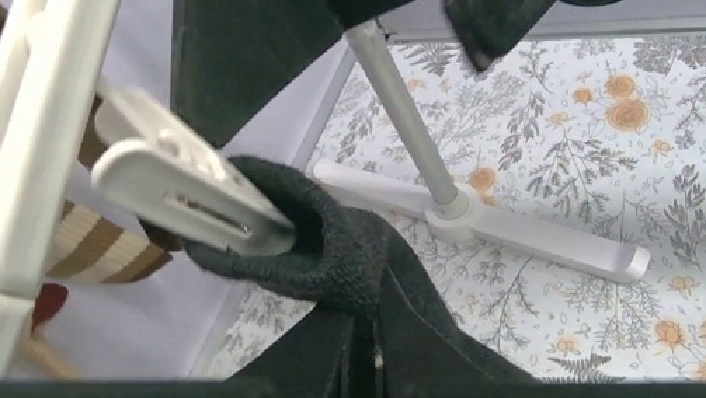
Input: Report the depth value at the spot at (564,261).
1) 0.298 m
2) 0.534 m
3) 0.166 m
Output: 2
Input: I wonder if the spot at (77,370) is further away from the camera than the spot at (249,356).
1) Yes
2) No
Output: 2
Input: How far does the spot at (124,35) lie from the point of view of this shot?
1) 0.267 m
2) 0.562 m
Output: 2
Input: Estimate the camera's range to the spot at (152,10).
1) 0.583 m
2) 0.382 m
Output: 1
Input: Guess how far the spot at (434,180) is from the lens.
1) 3.851 m
2) 0.555 m
3) 2.019 m
4) 1.059 m
Output: 2
Input: Distance of the spot at (152,10) relative to the spot at (249,356)?
1) 0.091 m
2) 0.181 m
3) 0.358 m
4) 0.709 m
Output: 3
Input: I'd like the distance from the camera to the spot at (629,175).
1) 0.567 m
2) 0.176 m
3) 0.316 m
Output: 1
